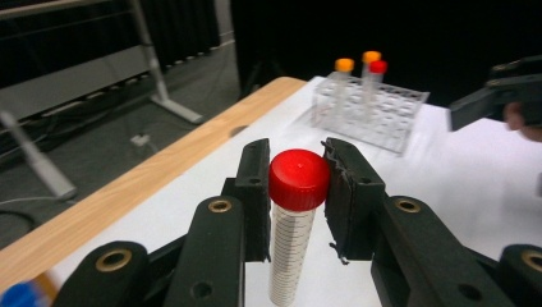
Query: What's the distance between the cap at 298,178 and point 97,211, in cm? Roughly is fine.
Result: approx. 39 cm
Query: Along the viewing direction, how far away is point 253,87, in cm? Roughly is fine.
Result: approx. 167 cm
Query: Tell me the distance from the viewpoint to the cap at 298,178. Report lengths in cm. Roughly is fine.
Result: approx. 9 cm
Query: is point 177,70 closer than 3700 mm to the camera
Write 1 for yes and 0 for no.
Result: 1
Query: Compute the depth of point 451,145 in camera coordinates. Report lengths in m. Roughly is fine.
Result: approx. 0.43 m
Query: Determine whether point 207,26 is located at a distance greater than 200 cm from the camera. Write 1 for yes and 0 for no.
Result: 1
